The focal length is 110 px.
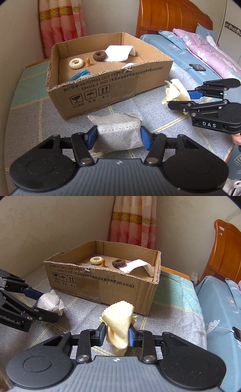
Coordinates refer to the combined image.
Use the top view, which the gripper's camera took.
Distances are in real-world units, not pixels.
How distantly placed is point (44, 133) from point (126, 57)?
0.864 feet

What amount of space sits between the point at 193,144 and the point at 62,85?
166 millimetres

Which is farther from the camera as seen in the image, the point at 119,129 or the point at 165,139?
the point at 119,129

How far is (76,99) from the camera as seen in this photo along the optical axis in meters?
0.171

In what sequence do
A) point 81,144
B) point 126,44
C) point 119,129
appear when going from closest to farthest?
1. point 81,144
2. point 119,129
3. point 126,44

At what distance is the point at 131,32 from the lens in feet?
3.888

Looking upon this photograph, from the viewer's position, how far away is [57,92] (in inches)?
5.66

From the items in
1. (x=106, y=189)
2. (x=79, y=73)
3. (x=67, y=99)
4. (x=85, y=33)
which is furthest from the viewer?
(x=85, y=33)

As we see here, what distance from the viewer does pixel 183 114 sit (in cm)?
21.9

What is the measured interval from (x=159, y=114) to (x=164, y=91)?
0.074m

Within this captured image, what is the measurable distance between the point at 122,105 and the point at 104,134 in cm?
10.0

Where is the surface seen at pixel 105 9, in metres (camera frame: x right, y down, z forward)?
(-0.144, -0.956, 0.873)

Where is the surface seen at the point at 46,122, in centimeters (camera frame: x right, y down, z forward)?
(-14.4, 4.3, 18.6)

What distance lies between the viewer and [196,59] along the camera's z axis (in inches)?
29.31

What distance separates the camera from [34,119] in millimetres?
187

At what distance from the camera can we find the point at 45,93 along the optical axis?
235 millimetres

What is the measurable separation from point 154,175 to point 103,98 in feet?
0.546

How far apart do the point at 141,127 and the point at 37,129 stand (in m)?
0.193

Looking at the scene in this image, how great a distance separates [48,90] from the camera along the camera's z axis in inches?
5.35

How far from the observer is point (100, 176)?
1.85 inches

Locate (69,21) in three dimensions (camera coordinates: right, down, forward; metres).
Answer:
(-0.336, -0.538, 0.568)

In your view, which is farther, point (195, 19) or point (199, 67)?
point (195, 19)

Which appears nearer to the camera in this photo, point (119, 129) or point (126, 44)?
point (119, 129)
